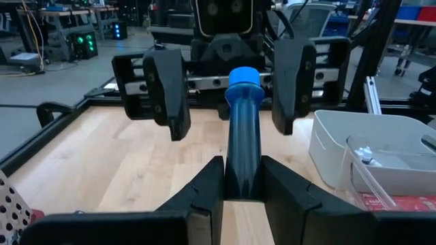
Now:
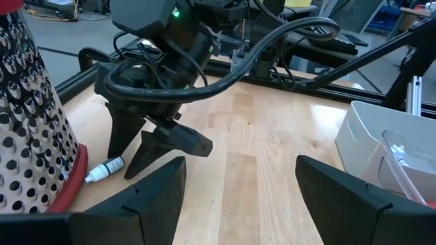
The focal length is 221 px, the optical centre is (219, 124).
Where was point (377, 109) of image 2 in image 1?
[339, 114]
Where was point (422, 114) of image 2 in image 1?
[383, 111]
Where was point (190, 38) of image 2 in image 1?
moved
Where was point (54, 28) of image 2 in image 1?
[20, 83]
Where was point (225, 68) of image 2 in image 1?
[194, 99]
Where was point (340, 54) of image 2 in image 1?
hidden
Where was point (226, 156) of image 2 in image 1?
hidden
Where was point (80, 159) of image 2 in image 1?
hidden
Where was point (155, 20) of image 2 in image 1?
moved
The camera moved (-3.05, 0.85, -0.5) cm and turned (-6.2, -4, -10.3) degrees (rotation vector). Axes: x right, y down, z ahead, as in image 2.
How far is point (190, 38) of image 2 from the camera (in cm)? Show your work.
In image 1: it moved, so can't triangulate
Depth by eye: about 23.8 cm
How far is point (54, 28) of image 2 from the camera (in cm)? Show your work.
In image 1: (20, 83)
Lens distortion: small
Without the rotation = (20, 83) rotated by (6.2, 4, 10.3) degrees = (52, 28)
Disparity in x = 52 - 54 = -2 px, too small to triangulate
Depth by eye: about 309.6 cm
